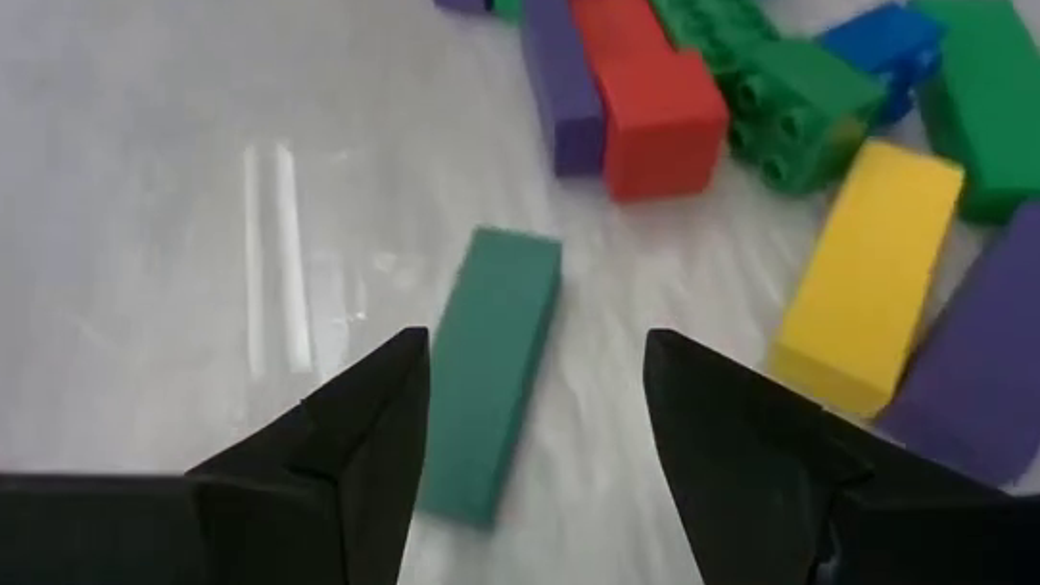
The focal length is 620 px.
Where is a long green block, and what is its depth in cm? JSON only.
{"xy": [492, 330], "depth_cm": 14.7}
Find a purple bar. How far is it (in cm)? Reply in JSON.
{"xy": [568, 108], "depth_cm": 17.9}
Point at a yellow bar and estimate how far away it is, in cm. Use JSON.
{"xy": [841, 346], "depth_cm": 13.7}
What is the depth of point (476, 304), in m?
0.153
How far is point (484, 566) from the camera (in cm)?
13.1
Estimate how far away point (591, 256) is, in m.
0.177
